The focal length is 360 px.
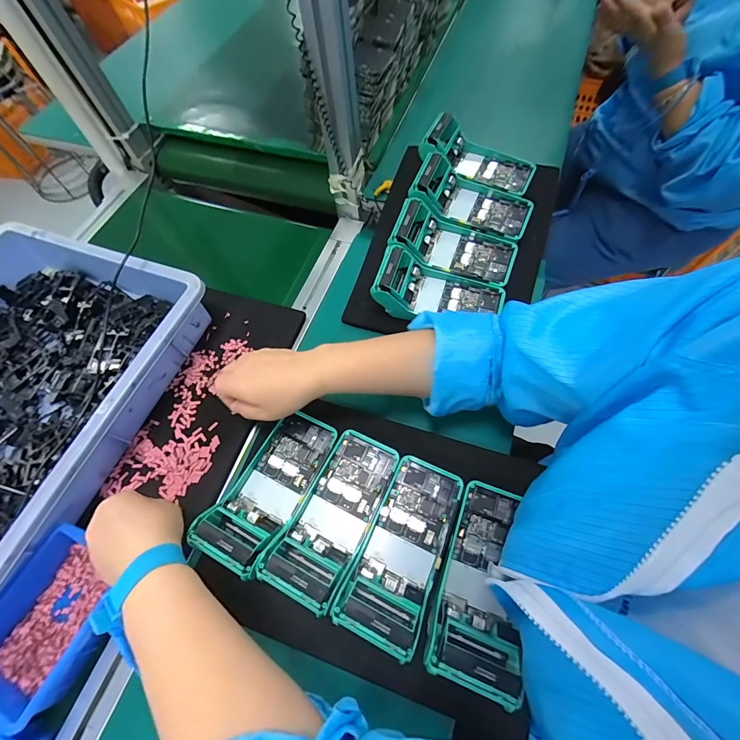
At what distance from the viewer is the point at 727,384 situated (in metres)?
0.197

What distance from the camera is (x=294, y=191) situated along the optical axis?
0.677 metres

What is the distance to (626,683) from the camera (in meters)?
0.172

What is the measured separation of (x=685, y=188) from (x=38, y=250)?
99.8cm

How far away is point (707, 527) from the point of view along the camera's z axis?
0.551 ft

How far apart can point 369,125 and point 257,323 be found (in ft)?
1.183

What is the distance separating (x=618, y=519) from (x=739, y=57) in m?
0.621

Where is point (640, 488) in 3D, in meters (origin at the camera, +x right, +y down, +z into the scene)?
(0.160, 0.070, 0.214)

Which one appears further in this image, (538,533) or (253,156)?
(253,156)

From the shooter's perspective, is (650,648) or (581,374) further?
(581,374)

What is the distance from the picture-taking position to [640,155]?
0.596 meters

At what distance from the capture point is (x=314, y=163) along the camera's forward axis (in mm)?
639

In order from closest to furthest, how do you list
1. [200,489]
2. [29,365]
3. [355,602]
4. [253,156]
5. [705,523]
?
[705,523]
[355,602]
[200,489]
[29,365]
[253,156]

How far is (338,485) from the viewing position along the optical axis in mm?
401

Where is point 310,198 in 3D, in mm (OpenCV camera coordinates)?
(-111, -321, 675)

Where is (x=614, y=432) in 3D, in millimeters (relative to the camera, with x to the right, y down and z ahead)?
(166, 42, 245)

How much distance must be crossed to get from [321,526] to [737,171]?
2.306 feet

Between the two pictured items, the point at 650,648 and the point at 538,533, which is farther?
the point at 538,533

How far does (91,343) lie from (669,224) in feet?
3.181

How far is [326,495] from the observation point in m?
0.399

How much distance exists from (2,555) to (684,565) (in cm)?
51.6

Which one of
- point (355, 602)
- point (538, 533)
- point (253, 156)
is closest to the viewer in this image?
point (538, 533)

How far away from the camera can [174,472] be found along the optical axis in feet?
1.409
